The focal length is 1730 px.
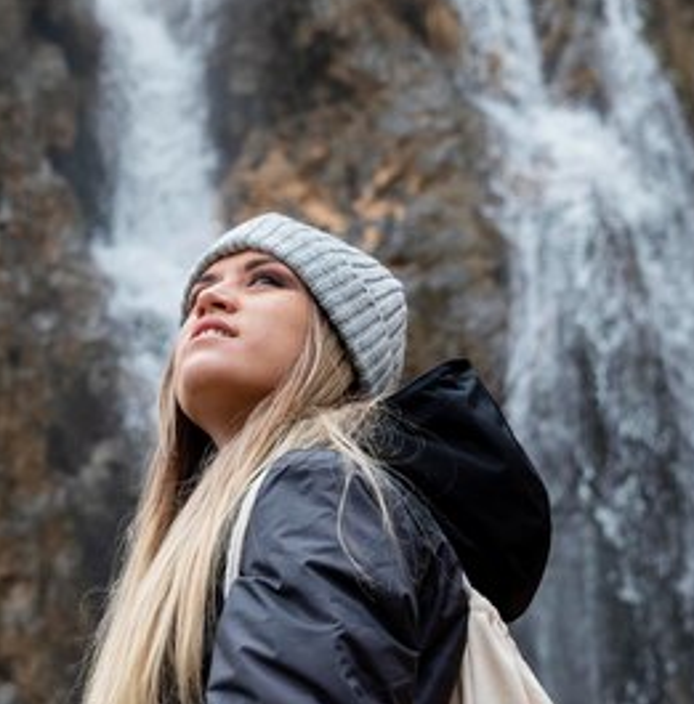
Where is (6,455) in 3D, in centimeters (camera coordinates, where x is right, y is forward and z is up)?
(-135, 680, -41)

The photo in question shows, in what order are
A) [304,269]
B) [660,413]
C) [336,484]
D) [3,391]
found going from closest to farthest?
[336,484] < [304,269] < [3,391] < [660,413]

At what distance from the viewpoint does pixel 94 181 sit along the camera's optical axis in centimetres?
908

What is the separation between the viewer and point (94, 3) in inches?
397

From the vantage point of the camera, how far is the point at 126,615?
6.73ft

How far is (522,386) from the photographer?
26.7 feet

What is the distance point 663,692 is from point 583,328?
180cm

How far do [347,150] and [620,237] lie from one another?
1482 millimetres

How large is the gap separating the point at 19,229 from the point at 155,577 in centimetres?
570

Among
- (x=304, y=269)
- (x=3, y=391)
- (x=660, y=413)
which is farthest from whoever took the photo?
(x=660, y=413)

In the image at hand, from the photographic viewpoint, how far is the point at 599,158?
9.59m

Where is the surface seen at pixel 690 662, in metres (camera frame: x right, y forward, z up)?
(1.55, 7.92, -1.41)

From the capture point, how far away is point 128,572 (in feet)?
7.17

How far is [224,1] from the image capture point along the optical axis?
9855mm

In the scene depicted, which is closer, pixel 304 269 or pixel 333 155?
pixel 304 269

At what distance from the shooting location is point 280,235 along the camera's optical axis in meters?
2.28

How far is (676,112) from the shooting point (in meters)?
9.94

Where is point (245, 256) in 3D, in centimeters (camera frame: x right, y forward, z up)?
(-13, 230, 13)

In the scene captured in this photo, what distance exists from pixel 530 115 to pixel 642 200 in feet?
2.83

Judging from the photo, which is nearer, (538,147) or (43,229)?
(43,229)

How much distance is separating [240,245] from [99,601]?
189 inches

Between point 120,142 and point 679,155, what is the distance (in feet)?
10.2

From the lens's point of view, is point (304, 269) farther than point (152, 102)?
No
